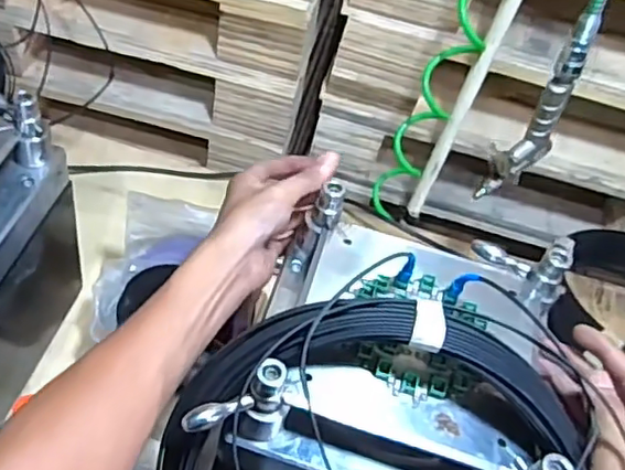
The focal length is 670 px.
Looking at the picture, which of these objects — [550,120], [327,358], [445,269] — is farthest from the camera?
[550,120]

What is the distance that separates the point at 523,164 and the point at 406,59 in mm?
258

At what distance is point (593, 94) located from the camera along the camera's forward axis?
868 millimetres

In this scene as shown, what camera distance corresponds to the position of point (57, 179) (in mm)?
593

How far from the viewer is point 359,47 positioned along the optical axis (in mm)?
879

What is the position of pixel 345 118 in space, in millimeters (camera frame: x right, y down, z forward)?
(44, -164, 976)

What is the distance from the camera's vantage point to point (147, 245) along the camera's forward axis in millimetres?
704

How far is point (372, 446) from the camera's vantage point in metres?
0.457

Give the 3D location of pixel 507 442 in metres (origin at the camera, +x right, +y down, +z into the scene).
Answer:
(0.124, 0.134, 0.441)

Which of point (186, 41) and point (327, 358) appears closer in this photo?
point (327, 358)

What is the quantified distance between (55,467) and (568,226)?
918 mm

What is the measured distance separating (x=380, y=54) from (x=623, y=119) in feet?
1.323

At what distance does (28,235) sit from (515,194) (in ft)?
2.577

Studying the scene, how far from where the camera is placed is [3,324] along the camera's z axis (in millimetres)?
683

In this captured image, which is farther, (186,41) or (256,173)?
(186,41)

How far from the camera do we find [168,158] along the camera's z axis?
3.169ft

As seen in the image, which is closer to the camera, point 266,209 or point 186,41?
point 266,209

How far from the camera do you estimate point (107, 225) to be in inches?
34.16

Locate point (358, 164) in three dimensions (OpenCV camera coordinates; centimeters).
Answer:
(6.6, -10.3, 101.9)

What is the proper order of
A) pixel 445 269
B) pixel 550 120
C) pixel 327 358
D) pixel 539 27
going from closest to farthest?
pixel 327 358
pixel 445 269
pixel 550 120
pixel 539 27

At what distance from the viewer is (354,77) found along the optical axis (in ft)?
3.018

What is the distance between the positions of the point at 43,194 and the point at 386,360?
33.7cm

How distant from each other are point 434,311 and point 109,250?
50.4cm
